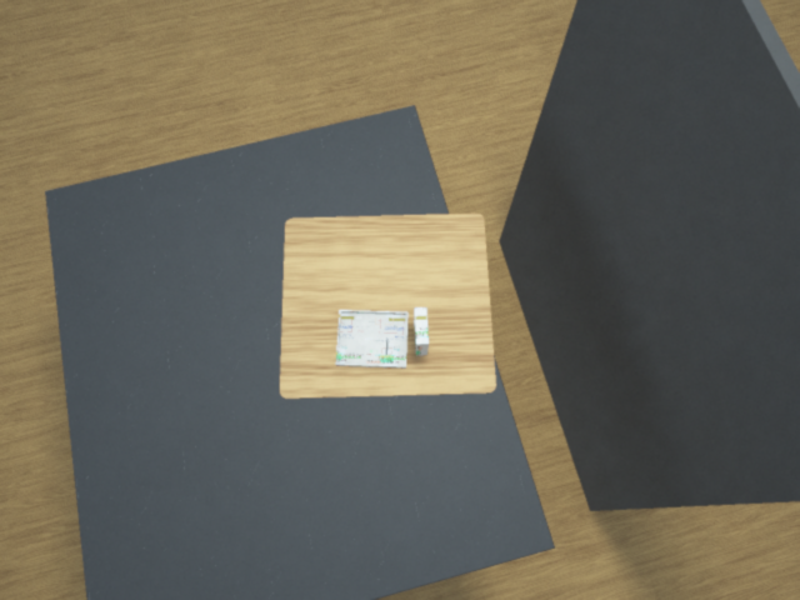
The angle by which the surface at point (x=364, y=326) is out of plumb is 90 degrees.
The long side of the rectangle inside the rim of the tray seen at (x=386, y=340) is 12.0 centimeters.
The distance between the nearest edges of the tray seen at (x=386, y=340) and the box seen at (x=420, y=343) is 1.1 centimeters.
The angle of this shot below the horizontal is 72 degrees.
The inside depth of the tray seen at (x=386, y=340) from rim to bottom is 1.2 centimeters.
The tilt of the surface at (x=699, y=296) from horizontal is 90 degrees.
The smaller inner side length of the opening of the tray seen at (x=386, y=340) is 9.7 centimeters.
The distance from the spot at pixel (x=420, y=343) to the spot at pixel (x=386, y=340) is 10.4 centimeters.
